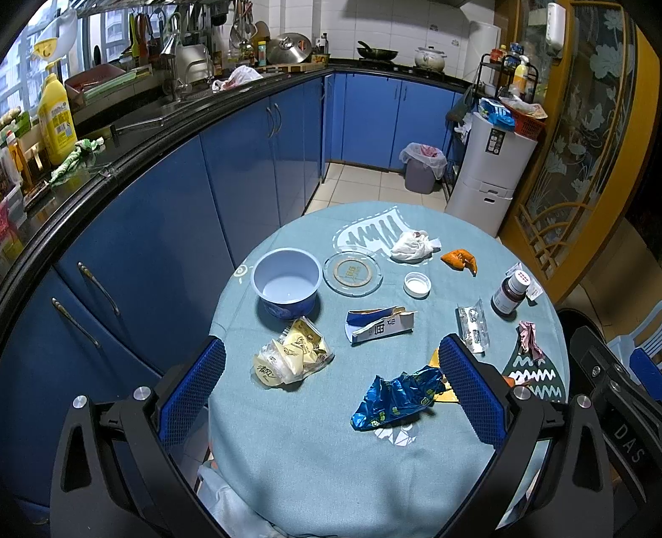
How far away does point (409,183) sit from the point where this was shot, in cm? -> about 169.5 centimeters
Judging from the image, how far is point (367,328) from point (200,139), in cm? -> about 47.6 centimeters
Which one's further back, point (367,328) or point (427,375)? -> point (367,328)
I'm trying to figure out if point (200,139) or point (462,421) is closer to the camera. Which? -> point (462,421)
